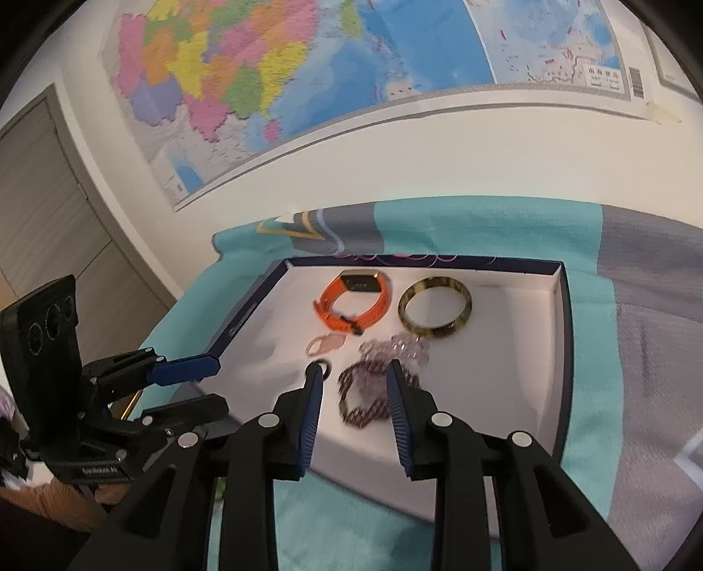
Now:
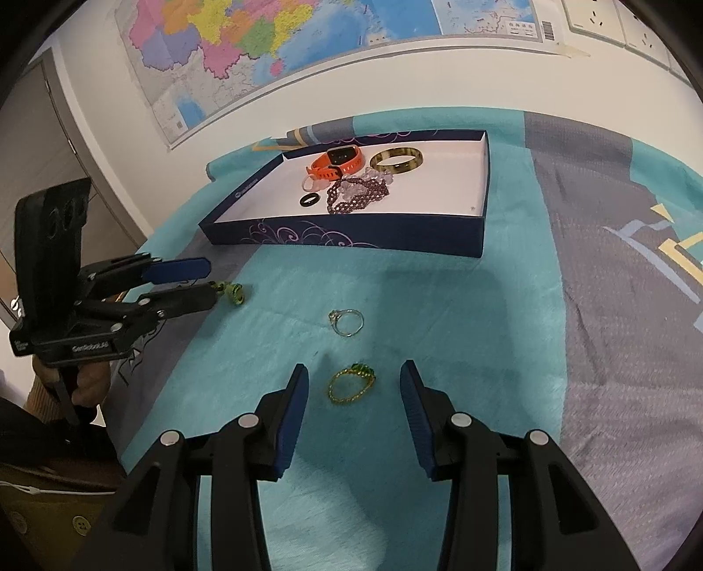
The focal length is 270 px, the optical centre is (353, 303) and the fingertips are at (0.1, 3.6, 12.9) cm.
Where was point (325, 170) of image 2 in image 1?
[337, 322]
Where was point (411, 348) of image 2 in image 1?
out of view
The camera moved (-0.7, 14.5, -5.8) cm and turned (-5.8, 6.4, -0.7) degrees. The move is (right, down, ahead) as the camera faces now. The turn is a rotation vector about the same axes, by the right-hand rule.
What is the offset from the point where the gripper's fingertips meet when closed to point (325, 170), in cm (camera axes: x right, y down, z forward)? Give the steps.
In image 1: (337, 322)
Lens distortion: too large to triangulate
Depth ~ 28.2 cm
Right of the camera ~ -3.2 cm
Down from the camera ~ -15.3 cm
From the fingertips = (right, down, depth) - fingertips = (-3.2, -15.3, 28.2) - (0.1, 3.6, 12.9) = (-3.3, -18.9, 15.3) cm
Would the fingertips close on that exact spot? no
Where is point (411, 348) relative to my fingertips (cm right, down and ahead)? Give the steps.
In image 1: out of view, so can't triangulate
Depth ~ 13.6 cm
Right of the camera = (x - centre x) * depth / focal length = (411 - 353) * 13.6 / 270 = 2.9 cm
Down from the camera = (y - centre y) * depth / focal length = (348 - 303) * 13.6 / 270 = 2.3 cm
From the fingertips = (right, down, depth) - fingertips = (2.9, 2.3, 13.6) - (0.1, 3.6, 12.9) = (2.8, -1.3, 0.7) cm
Would the fingertips close on that exact spot? maybe
